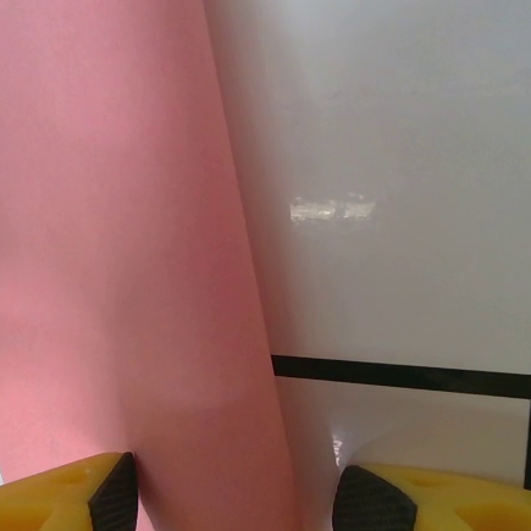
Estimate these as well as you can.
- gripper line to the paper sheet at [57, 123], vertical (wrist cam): 6.2 centimetres up
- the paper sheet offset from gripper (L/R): 3.2 centimetres to the left
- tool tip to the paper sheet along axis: 1.6 centimetres
